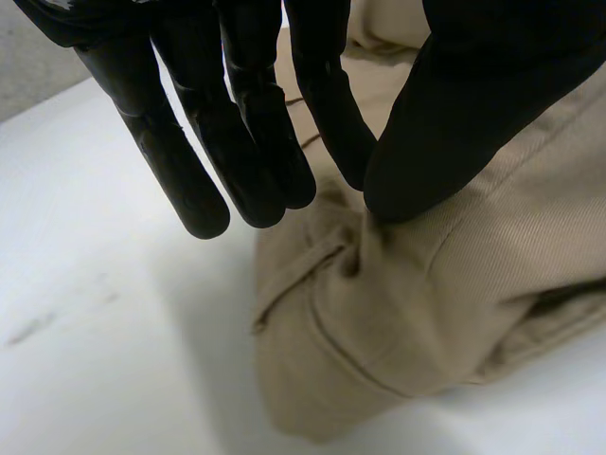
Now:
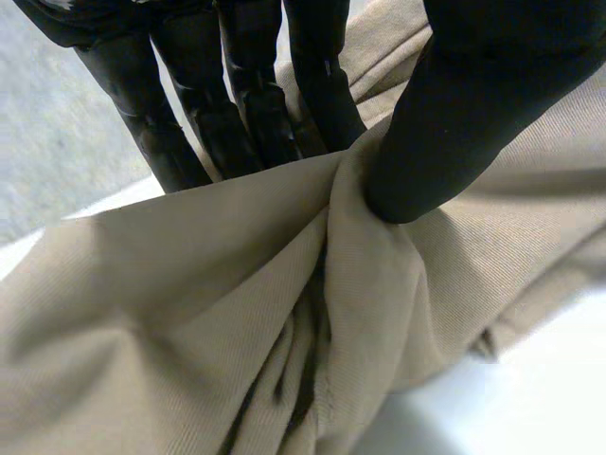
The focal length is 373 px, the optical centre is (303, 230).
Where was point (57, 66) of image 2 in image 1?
out of view
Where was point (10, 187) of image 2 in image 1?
out of view
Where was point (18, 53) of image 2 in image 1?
out of view
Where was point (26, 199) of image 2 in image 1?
out of view
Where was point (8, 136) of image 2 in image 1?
out of view
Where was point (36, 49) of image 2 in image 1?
out of view
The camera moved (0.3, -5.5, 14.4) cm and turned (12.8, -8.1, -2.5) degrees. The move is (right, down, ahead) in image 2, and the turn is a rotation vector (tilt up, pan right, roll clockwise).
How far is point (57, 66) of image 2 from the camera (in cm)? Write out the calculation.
In image 1: out of view, so can't triangulate
Depth ≈ 51.1 cm
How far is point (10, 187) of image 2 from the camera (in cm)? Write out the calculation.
In image 1: out of view, so can't triangulate
Depth ≈ 52.6 cm
